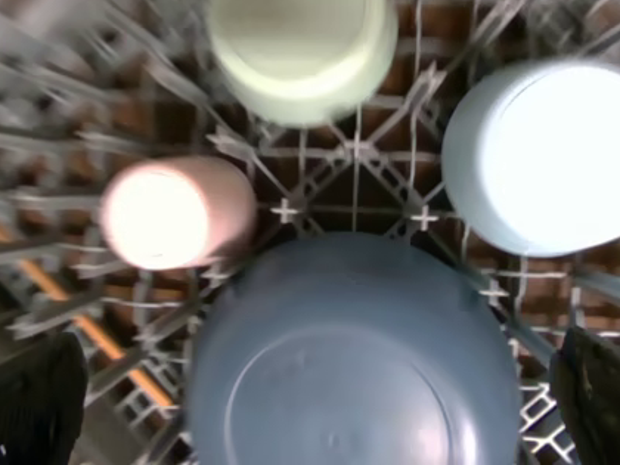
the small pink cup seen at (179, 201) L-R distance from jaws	6.9 cm to the left
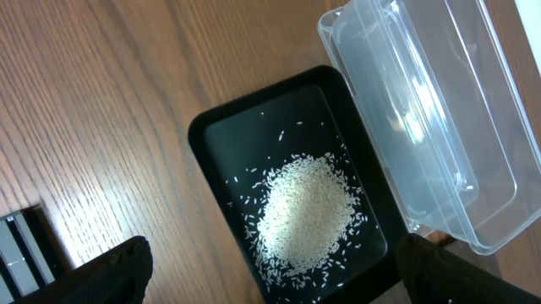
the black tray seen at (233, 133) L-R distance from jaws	4.4 cm to the left
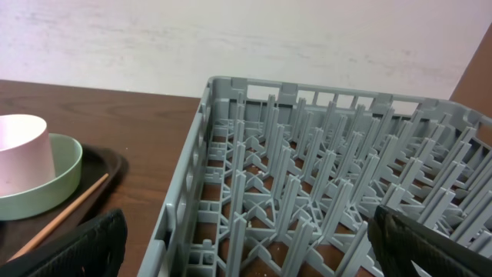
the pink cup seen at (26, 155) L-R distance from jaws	21.6 cm to the left
